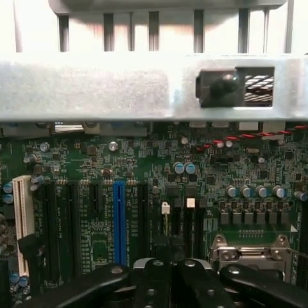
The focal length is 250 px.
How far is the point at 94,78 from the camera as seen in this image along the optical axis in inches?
2.45

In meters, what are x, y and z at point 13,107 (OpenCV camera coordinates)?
(-0.035, -0.012, 0.063)

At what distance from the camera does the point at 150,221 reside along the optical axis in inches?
8.75

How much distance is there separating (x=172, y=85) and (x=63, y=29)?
0.200 meters

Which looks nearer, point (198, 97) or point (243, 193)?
point (198, 97)

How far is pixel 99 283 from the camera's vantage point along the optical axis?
0.277 feet

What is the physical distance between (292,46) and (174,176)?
0.155m

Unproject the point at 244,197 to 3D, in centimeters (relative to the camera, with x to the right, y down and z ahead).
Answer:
(7.9, 3.8, 22.0)

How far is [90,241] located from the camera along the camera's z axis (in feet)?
0.738

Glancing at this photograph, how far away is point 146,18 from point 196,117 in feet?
0.626

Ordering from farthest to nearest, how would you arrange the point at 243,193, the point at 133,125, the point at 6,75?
1. the point at 243,193
2. the point at 133,125
3. the point at 6,75

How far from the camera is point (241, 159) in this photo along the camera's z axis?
0.217 metres

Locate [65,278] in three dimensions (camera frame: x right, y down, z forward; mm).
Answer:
(-81, 114, 228)

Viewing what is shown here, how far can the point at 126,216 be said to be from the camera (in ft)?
0.729

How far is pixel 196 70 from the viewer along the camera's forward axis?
0.063 metres

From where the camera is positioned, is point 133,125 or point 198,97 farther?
point 133,125

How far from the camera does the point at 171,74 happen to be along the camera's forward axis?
63 millimetres

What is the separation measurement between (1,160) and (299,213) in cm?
26.6

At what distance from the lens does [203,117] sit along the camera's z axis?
6.5 cm

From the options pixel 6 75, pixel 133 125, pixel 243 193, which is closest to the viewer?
pixel 6 75

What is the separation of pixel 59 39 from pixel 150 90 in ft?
0.645

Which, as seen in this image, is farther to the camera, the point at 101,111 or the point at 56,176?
the point at 56,176
